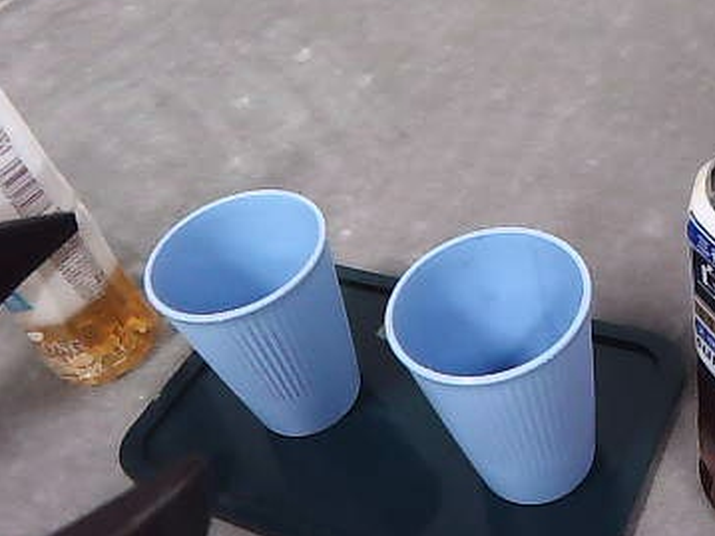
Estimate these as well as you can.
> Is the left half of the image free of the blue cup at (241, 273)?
no
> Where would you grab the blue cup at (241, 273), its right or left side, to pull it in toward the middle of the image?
right
